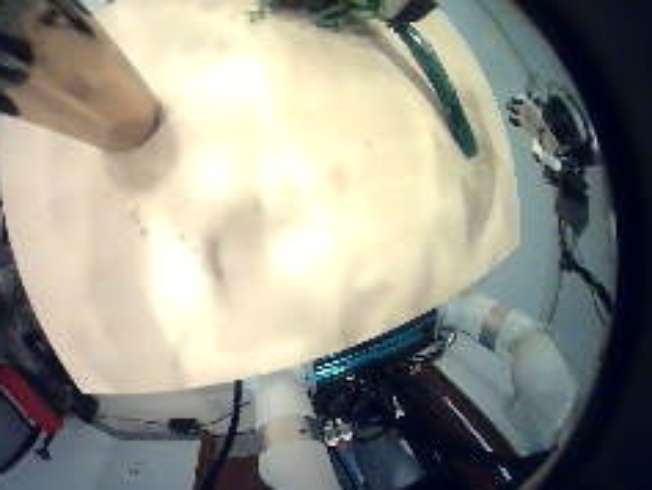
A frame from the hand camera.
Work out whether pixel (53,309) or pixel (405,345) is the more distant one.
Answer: That's pixel (405,345).
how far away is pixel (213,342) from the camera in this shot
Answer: 9.8 in or so.
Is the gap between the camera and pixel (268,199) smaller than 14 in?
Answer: Yes.
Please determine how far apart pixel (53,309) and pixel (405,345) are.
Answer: I'd say 28.6 in.
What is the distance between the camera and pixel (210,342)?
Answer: The depth is 9.7 in.
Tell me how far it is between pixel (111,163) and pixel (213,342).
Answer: Best guess: 11.7 in.
